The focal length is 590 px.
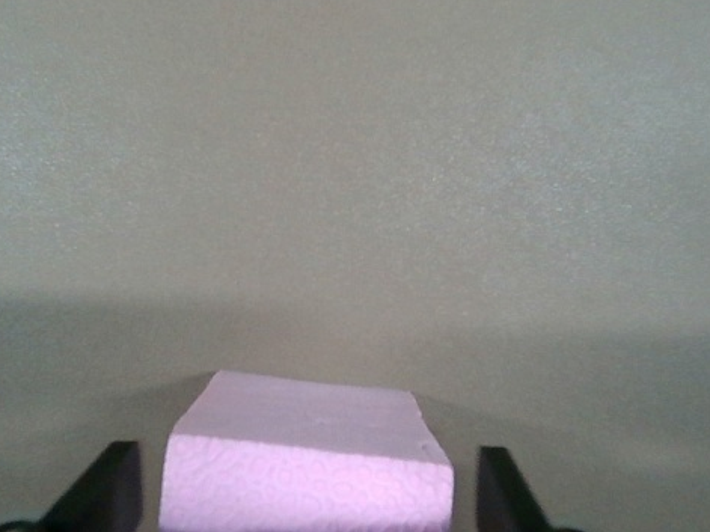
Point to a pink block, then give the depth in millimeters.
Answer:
[308,490], 114 millimeters

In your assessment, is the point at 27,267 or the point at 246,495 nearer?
the point at 246,495

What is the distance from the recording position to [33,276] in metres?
0.171

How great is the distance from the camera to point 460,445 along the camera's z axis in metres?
0.178

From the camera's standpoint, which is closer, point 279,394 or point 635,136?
point 279,394

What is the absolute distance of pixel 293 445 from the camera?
0.379 ft

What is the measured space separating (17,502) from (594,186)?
7.80 inches

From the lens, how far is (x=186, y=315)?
6.83 inches

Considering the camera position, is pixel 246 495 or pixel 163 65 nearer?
pixel 246 495

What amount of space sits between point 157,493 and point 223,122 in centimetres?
11.3

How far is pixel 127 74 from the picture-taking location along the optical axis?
0.561ft

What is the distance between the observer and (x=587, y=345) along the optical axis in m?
0.179

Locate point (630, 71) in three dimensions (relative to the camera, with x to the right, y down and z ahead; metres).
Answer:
(0.085, -0.060, 0.179)

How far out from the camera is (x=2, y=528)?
0.344 feet

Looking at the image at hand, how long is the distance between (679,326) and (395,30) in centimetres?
12.5

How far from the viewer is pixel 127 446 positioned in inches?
5.69

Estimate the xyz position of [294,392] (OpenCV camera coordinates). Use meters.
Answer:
(-0.016, 0.034, 0.160)

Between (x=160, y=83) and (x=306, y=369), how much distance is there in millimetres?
96
